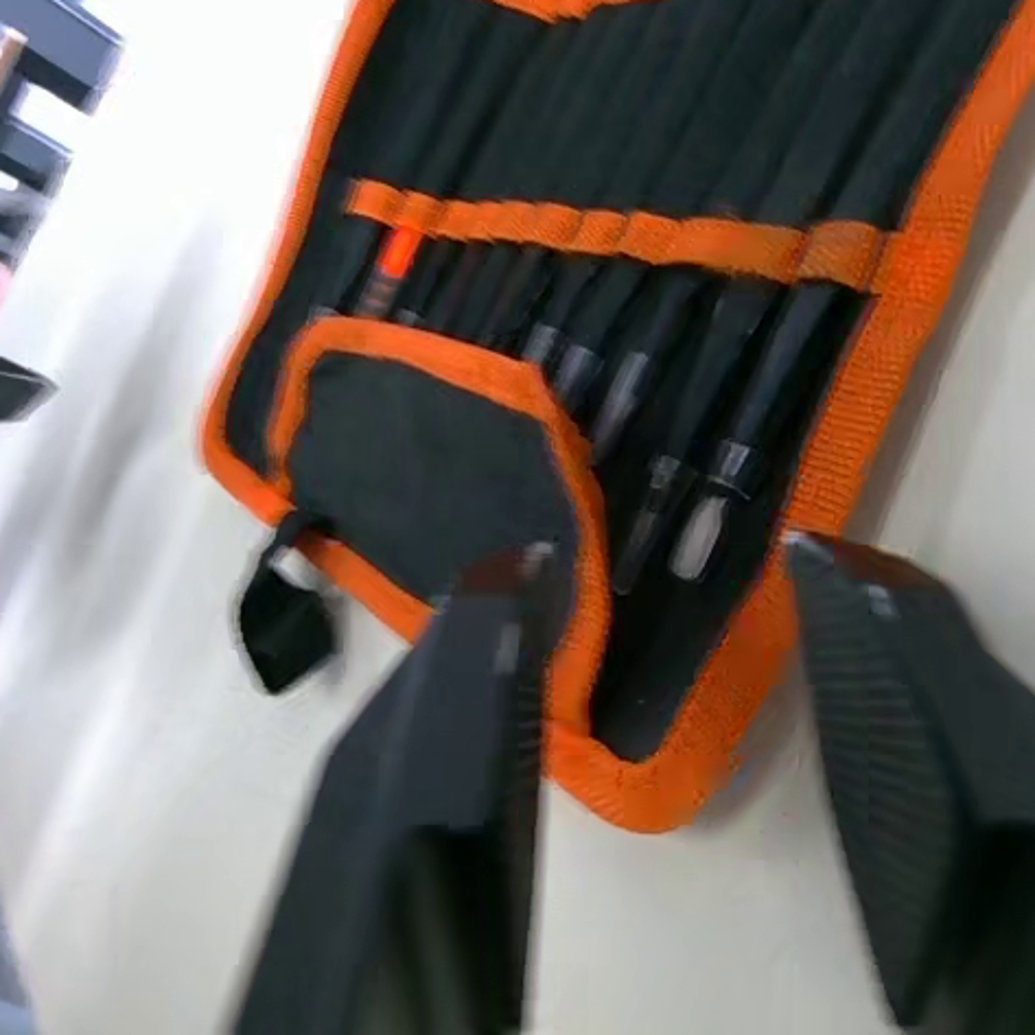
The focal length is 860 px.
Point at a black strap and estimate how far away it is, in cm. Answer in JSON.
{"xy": [285, 618], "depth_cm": 19.0}
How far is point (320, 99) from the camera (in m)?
0.253
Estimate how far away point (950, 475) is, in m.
0.113
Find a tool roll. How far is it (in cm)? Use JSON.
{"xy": [611, 278], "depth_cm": 15.8}
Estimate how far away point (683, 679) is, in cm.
12.2
